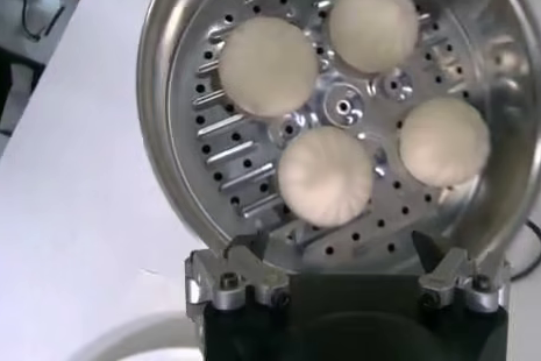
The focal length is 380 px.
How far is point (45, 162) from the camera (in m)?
0.401
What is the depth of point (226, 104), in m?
0.303
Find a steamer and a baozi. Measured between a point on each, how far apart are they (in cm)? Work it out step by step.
Steamer: pixel (169, 27), depth ≈ 25.2 cm
Baozi: pixel (324, 174), depth ≈ 26.8 cm
Offset across the image ≈ 14.2 cm
Depth offset = 26.8 − 25.2 = 1.6 cm
Straight-line distance = √(offset across the image² + depth offset²) = √(14.2² + 1.6²) = 14.3 cm
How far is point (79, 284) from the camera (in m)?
0.395
